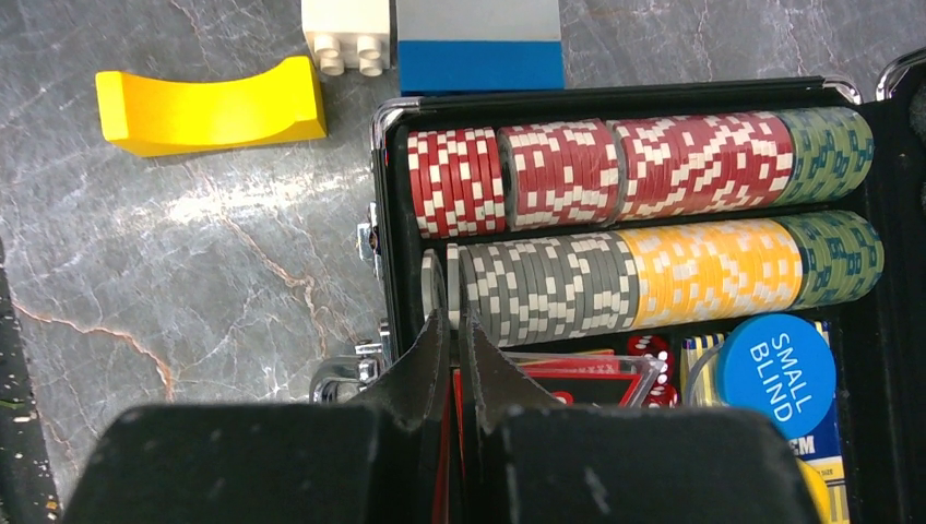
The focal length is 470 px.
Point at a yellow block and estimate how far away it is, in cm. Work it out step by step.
Position in the image: (165, 117)
Edges: (100, 116), (321, 99)
Span in the image = sqrt((321 - 100)^2 + (116 - 99)^2) = 222 px
Actual span: about 7.7 cm
Depth = focal length * actual span / span in the image = 470 * 7.7 / 222 = 16.3 cm
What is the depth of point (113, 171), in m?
0.190
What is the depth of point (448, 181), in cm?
16.0
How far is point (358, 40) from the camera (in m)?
0.177
